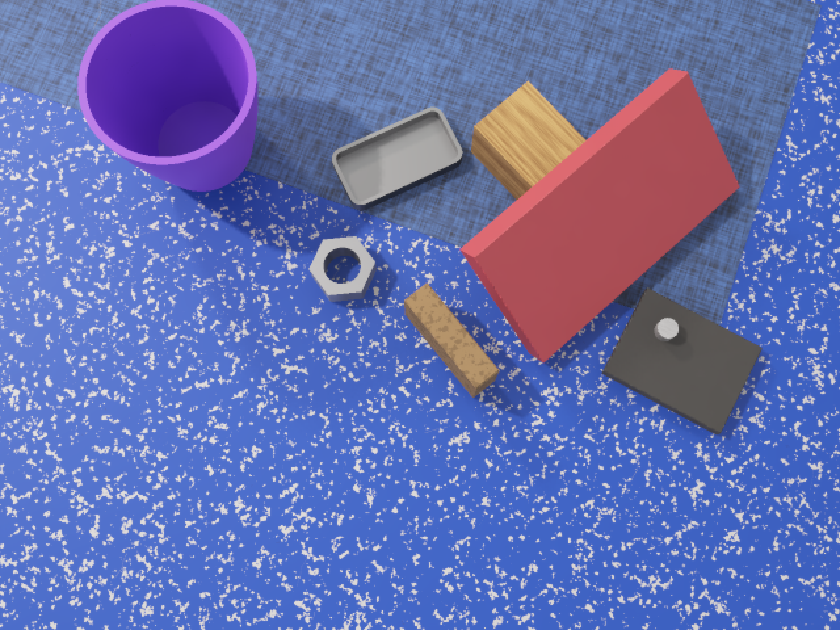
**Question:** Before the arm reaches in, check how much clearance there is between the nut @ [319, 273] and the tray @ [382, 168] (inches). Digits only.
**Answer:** 0.8

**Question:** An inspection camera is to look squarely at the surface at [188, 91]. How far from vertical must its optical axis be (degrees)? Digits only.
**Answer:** 77

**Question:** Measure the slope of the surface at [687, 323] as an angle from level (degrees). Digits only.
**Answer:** 0

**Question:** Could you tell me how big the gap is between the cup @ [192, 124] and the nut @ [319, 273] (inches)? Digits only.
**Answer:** 2.4

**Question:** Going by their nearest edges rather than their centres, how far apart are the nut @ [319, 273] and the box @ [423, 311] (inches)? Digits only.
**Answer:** 1.0

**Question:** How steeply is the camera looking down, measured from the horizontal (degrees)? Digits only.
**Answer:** 78

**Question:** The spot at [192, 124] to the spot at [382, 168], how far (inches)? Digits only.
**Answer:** 4.5

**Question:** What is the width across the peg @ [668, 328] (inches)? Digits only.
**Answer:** 0.4

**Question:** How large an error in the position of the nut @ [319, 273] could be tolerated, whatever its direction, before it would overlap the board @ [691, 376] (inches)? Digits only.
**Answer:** 5.5

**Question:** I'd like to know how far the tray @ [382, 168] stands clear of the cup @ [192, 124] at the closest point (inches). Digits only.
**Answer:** 1.8

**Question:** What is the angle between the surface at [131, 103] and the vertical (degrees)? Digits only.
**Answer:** 11

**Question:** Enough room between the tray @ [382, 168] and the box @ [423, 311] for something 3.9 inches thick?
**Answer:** nope

